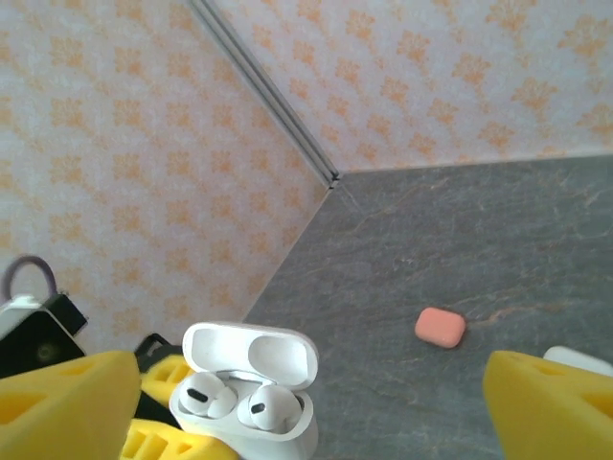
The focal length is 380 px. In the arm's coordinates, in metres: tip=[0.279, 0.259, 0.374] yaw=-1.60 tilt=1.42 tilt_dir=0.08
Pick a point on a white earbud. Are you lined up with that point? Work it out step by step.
White earbud: pixel (273, 409)
Going straight down, the gripper lands: below the image
Gap right in the image ≈ -0.037 m
Gap up in the image ≈ 0.013 m
Image right, in the arm's axes = (cos(yaw), sin(yaw)) = (cos(-1.60), sin(-1.60)) = (-0.029, -1.000)
Image up, in the arm's axes = (-sin(yaw), cos(yaw)) = (1.000, -0.029)
Move = gap right × image right + gap up × image up = -0.037 × (-0.029, -1.000) + 0.013 × (1.000, -0.029) = (0.014, 0.037) m
Goal = tip + move = (0.279, 0.259) + (0.014, 0.037) = (0.293, 0.296) m
Length of the move = √(0.014² + 0.037²) = 0.040 m
Lined up (within 0.02 m)? 0.040 ≥ 0.02, so no
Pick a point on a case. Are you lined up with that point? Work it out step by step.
Case: pixel (247, 355)
Going straight down, the gripper lands: below the image
Gap right in the image ≈ -0.046 m
Gap up in the image ≈ 0.035 m
Image right, in the arm's axes = (cos(yaw), sin(yaw)) = (cos(-1.60), sin(-1.60)) = (-0.029, -1.000)
Image up, in the arm's axes = (-sin(yaw), cos(yaw)) = (1.000, -0.029)
Move = gap right × image right + gap up × image up = -0.046 × (-0.029, -1.000) + 0.035 × (1.000, -0.029) = (0.036, 0.045) m
Goal = tip + move = (0.279, 0.259) + (0.036, 0.045) = (0.315, 0.304) m
Length of the move = √(0.036² + 0.045²) = 0.058 m
Lined up (within 0.02 m)? 0.058 ≥ 0.02, so no
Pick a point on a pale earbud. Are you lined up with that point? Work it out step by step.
Pale earbud: pixel (205, 397)
Going straight down, the gripper lands: below the image
Gap right in the image ≈ -0.063 m
Gap up in the image ≈ 0.021 m
Image right, in the arm's axes = (cos(yaw), sin(yaw)) = (cos(-1.60), sin(-1.60)) = (-0.029, -1.000)
Image up, in the arm's axes = (-sin(yaw), cos(yaw)) = (1.000, -0.029)
Move = gap right × image right + gap up × image up = -0.063 × (-0.029, -1.000) + 0.021 × (1.000, -0.029) = (0.023, 0.062) m
Goal = tip + move = (0.279, 0.259) + (0.023, 0.062) = (0.302, 0.321) m
Length of the move = √(0.023² + 0.062²) = 0.066 m
Lined up (within 0.02 m)? 0.066 ≥ 0.02, so no
